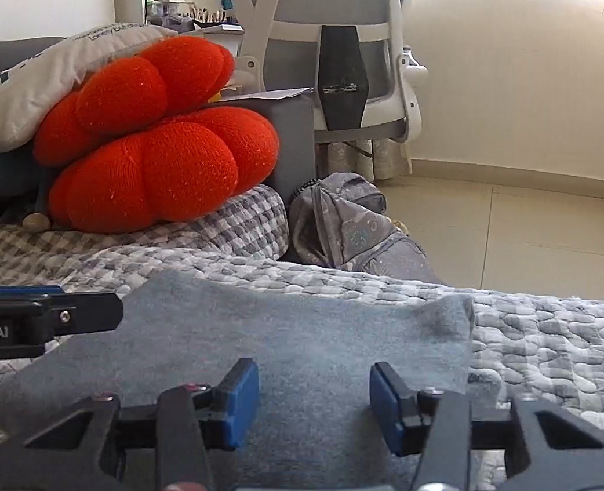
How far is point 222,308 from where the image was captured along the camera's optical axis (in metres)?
0.280

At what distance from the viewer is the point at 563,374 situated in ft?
0.740

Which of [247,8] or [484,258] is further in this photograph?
[484,258]

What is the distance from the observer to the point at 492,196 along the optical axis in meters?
1.857

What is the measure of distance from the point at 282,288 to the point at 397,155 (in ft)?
5.910

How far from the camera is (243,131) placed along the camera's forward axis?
59.0 cm

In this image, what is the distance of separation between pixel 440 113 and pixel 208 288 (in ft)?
6.706

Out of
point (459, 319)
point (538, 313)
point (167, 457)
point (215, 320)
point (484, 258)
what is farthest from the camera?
point (484, 258)

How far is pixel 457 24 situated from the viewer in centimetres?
185.3

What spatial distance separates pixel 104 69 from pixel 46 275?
1.000 feet

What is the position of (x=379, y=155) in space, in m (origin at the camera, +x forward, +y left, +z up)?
(2.016, -0.372, 0.435)

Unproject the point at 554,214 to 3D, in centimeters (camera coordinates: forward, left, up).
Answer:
(163.0, -108.6, 14.3)

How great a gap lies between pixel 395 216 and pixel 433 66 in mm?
902

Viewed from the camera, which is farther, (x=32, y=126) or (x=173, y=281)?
(x=32, y=126)

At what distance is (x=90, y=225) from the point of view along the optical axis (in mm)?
523

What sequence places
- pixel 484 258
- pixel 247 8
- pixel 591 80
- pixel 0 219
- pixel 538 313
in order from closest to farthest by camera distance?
pixel 538 313, pixel 0 219, pixel 247 8, pixel 484 258, pixel 591 80

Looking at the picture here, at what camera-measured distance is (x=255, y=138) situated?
0.592 meters

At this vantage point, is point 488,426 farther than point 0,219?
No

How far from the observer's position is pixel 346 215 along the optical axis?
0.770 meters

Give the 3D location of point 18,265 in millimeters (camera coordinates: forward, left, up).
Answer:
(481, 375, -22)

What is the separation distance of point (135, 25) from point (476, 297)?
28.39 inches

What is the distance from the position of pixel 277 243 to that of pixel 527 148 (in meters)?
1.742

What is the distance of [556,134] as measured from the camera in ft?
5.978
